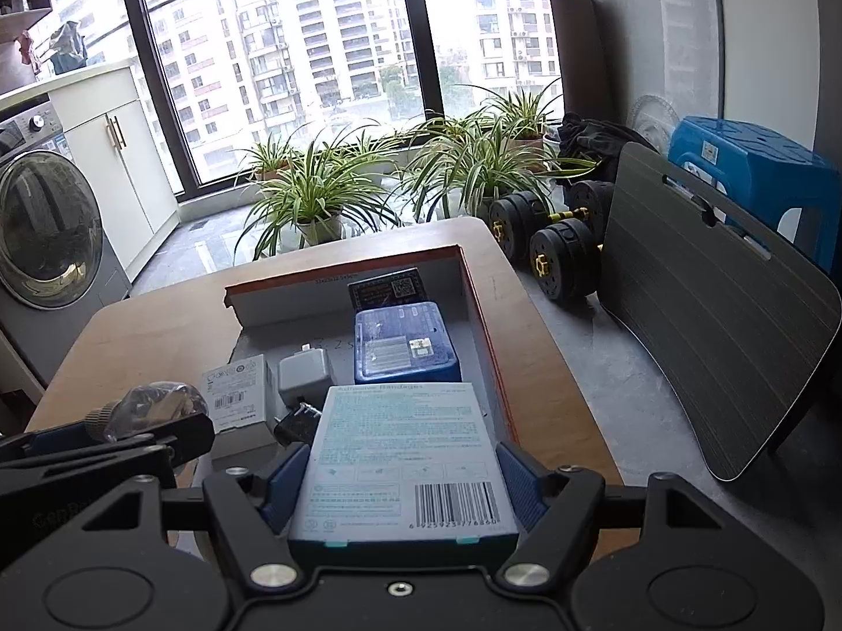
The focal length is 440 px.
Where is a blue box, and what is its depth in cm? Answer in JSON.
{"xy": [402, 344], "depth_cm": 25.2}
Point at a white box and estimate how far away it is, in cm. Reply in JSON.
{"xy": [238, 389], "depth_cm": 31.2}
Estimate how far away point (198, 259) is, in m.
1.519
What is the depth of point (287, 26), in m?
1.412
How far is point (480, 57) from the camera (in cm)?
153.9
